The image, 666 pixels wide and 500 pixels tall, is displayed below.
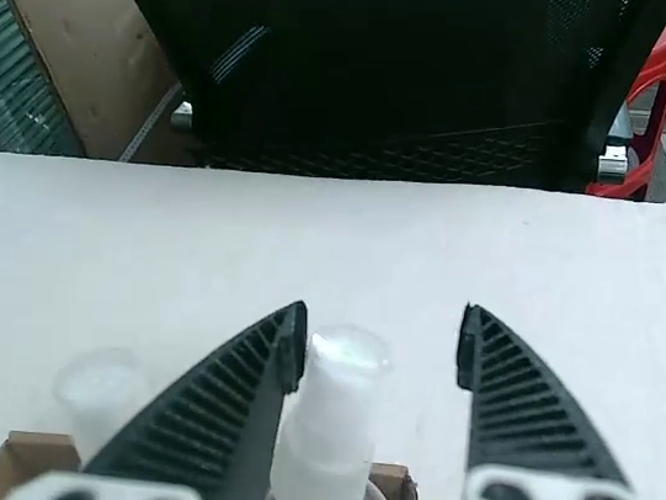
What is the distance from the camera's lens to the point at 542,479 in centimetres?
7.7

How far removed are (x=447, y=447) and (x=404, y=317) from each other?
82 mm

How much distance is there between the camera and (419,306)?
0.34 metres

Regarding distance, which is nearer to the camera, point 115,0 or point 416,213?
point 416,213

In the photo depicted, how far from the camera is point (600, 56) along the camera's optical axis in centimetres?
50.6

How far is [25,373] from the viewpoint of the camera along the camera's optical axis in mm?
314

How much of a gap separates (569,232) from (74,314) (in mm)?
325

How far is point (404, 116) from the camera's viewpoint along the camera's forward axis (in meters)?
0.59

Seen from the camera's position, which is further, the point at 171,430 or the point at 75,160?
the point at 75,160

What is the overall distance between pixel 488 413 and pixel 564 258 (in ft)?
0.97

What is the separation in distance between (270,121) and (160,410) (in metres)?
0.58

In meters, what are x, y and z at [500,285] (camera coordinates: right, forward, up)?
(0.105, 0.346, -0.022)

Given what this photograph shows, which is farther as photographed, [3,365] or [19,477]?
[3,365]

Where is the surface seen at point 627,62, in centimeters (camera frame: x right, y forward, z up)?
(26.4, 49.7, 16.9)

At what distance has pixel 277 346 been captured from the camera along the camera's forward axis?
4.82 inches

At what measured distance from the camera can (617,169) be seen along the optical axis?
660mm

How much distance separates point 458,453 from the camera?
0.27m
